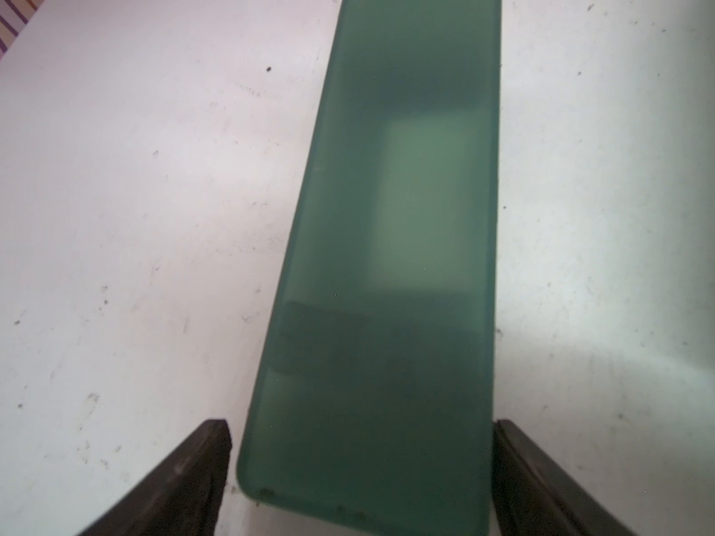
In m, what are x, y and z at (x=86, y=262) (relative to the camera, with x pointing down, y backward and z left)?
(-0.003, -0.145, 0.127)

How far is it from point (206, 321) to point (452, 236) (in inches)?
4.06

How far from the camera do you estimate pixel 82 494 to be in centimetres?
11.3

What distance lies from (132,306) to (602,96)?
0.22 m

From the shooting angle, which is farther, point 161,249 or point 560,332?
point 161,249

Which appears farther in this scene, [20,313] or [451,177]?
[20,313]

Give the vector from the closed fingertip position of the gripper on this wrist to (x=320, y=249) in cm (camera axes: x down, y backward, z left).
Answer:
(-5.7, -2.3, 1.8)

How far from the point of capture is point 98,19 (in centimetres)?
20.5

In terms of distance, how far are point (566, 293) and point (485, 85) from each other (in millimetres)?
85

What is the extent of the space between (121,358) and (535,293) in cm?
16.6

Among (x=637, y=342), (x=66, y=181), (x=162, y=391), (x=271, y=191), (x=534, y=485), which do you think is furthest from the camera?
(x=66, y=181)

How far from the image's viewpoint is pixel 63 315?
0.452 ft

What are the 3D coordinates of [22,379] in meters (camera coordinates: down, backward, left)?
(0.044, -0.131, 0.142)

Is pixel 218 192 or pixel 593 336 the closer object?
pixel 593 336

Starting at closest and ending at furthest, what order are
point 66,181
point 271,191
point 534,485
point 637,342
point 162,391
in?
point 534,485
point 637,342
point 162,391
point 271,191
point 66,181

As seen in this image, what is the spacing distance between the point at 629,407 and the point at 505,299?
4.7 cm

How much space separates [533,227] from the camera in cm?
11.5

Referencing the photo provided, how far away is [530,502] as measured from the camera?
0.259 feet

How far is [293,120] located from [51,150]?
0.14 metres

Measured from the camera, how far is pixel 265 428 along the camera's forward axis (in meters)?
0.10

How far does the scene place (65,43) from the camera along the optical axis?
20.2 centimetres

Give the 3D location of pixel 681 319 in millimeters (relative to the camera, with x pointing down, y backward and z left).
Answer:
(16, -97, -108)

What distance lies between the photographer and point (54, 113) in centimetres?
18.2

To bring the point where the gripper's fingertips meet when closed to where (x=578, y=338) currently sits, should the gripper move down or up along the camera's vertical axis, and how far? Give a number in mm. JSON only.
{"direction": "up", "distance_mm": 28}

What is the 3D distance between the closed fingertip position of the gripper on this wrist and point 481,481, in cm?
3.5

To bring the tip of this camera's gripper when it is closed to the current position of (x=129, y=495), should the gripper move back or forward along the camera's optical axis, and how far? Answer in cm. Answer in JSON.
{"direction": "back", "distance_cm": 2.5}

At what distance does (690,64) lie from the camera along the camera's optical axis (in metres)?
0.12
